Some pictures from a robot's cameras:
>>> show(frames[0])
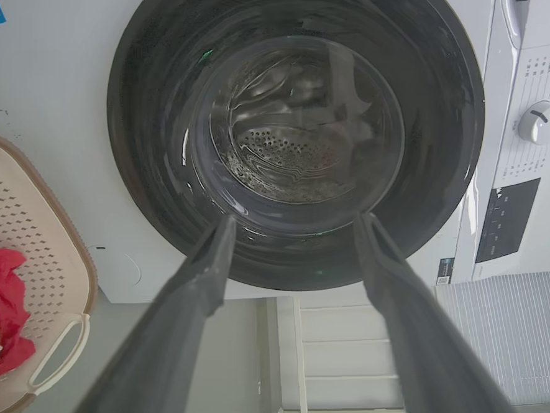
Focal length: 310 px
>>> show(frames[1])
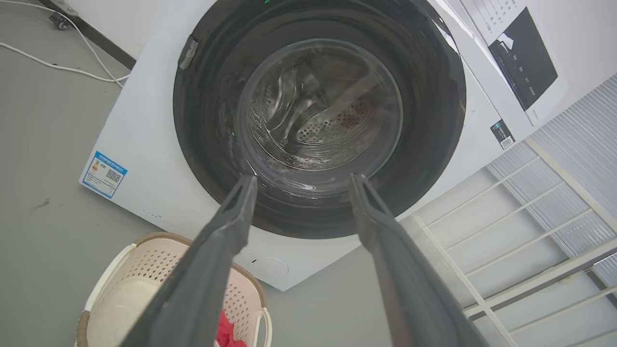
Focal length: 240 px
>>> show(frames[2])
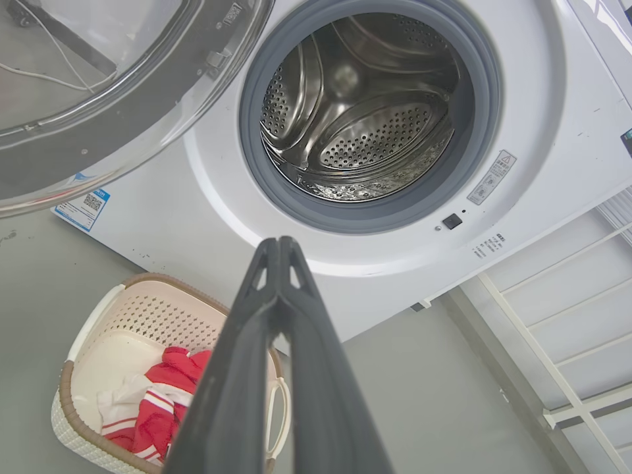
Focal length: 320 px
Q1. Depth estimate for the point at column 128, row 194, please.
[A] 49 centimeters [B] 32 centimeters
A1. A

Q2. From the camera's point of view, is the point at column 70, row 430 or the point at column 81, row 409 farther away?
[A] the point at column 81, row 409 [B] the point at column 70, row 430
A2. A

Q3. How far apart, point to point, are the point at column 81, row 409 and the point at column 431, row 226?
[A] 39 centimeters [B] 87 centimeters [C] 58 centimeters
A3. C

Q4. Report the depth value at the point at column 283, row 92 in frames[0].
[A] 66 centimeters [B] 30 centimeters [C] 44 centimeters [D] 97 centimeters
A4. C

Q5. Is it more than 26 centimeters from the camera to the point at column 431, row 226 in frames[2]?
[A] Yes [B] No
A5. A

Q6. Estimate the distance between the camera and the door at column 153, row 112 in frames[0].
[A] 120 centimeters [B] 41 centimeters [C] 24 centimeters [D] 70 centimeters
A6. B

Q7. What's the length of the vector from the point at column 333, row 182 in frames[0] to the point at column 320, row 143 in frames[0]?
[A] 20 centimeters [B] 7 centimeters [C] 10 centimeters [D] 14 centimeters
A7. B

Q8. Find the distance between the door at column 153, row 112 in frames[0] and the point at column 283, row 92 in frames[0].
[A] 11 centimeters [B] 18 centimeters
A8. B

